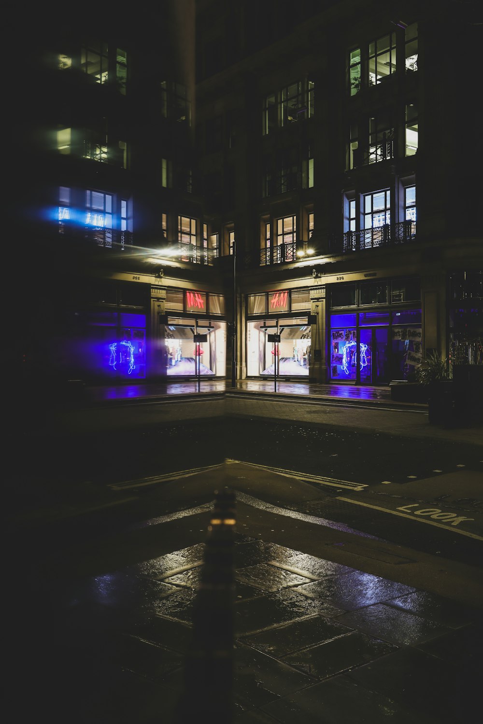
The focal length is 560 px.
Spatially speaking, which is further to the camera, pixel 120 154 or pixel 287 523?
pixel 120 154

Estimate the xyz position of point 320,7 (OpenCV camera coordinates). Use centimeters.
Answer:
(451, -2014, 3156)

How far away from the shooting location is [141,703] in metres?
2.62

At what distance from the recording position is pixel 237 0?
35375 millimetres

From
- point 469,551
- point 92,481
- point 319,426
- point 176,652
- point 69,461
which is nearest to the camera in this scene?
point 176,652

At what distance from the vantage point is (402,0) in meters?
27.8

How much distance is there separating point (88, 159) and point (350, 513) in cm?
2647

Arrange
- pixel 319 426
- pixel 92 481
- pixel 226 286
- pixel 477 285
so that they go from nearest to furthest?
1. pixel 92 481
2. pixel 319 426
3. pixel 477 285
4. pixel 226 286

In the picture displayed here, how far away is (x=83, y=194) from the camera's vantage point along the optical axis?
2822 centimetres

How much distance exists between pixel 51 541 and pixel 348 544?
9.39 feet

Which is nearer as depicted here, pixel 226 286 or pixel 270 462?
pixel 270 462

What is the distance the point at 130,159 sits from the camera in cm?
3084

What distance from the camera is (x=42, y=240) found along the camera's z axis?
1125 inches

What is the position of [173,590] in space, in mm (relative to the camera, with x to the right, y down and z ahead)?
(-501, 1673, 4074)

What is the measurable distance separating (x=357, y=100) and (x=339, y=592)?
31.0 m

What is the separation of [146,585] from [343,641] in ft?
5.15

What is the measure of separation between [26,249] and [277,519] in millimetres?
25487

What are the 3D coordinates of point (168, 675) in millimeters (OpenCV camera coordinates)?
(-376, 1620, 2875)

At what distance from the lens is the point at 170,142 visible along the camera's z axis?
3269 cm

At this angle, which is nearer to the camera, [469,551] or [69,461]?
[469,551]

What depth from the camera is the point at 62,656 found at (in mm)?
3072

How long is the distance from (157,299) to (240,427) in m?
19.2

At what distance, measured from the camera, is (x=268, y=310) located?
35.2 metres
